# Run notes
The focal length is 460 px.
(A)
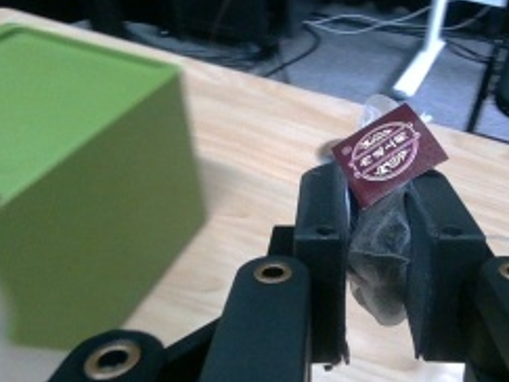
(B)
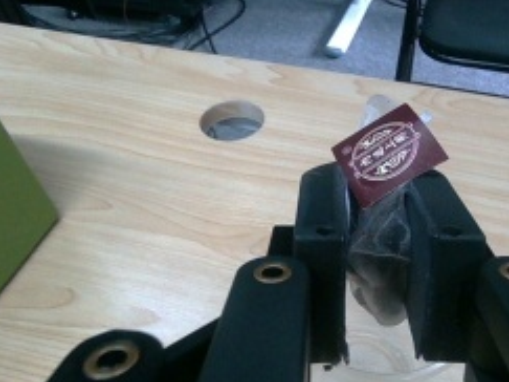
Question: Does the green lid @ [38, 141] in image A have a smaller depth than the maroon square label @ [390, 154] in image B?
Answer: no

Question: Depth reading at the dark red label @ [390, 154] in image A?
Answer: 9.5 cm

